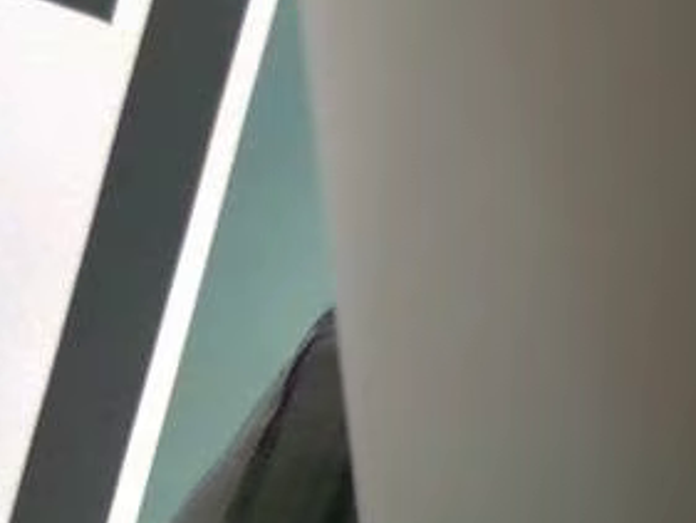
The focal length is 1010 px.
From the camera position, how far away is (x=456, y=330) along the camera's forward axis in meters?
0.064

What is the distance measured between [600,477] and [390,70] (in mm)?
28

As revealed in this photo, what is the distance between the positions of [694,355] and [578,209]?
11mm

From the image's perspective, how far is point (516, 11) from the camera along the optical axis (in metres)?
0.055

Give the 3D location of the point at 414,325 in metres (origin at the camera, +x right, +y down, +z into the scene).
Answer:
(0.005, 0.004, 0.066)

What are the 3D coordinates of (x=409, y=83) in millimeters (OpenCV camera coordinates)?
(4, -11, 61)

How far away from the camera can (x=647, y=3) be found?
5.1cm

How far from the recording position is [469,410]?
65 millimetres

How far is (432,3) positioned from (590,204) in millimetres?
15

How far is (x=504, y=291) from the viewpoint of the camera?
0.200 feet

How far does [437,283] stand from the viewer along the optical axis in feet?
0.211

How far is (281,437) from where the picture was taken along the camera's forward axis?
0.075 meters

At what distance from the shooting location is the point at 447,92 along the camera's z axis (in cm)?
5.9

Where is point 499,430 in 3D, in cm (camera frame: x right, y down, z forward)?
(1.0, 1.1, 6.4)

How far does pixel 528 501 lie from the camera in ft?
0.210

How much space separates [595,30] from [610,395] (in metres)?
0.022
